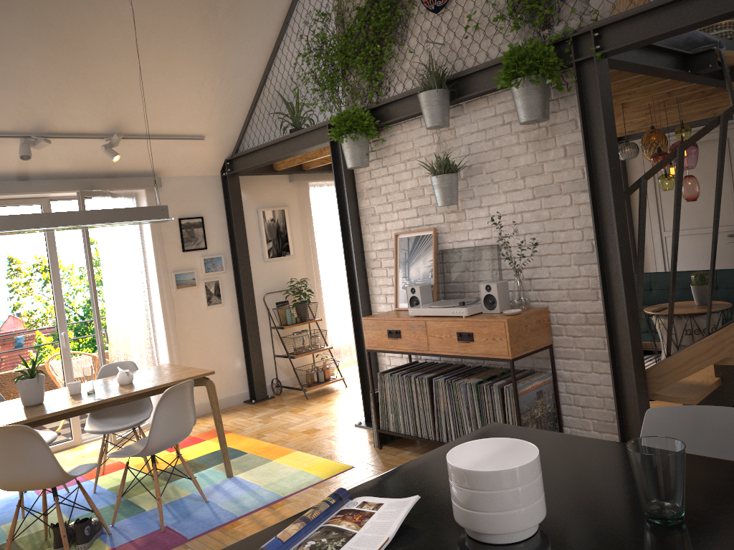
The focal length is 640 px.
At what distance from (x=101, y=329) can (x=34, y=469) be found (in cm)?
237

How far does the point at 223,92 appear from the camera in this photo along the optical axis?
19.1 feet

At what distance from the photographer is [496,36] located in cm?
402

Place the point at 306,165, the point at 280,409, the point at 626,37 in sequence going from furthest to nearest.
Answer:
the point at 306,165, the point at 280,409, the point at 626,37

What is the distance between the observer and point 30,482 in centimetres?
325

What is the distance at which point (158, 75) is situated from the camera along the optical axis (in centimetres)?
531

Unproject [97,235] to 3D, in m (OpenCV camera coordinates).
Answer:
(-2.38, -0.11, 5.60)

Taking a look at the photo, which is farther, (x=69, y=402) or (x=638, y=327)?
(x=69, y=402)

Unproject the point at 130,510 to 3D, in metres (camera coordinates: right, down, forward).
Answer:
(-1.47, 1.64, 3.97)

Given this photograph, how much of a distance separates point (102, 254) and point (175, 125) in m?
1.33

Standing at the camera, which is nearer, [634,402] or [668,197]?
[634,402]

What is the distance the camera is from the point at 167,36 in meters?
5.08

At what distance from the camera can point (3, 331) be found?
541 cm

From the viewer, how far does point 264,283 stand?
685 cm

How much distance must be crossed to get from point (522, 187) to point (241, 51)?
2.94m

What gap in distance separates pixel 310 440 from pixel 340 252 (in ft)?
9.48

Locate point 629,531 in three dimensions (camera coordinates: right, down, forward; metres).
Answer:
(0.49, 0.52, 1.18)

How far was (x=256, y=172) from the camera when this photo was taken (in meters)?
6.76

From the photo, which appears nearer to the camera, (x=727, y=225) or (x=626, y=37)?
(x=626, y=37)

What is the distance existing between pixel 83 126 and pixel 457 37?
317cm

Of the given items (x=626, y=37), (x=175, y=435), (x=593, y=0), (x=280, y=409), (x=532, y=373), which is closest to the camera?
(x=626, y=37)

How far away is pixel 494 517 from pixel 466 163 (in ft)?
10.9

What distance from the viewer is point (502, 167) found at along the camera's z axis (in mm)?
4087
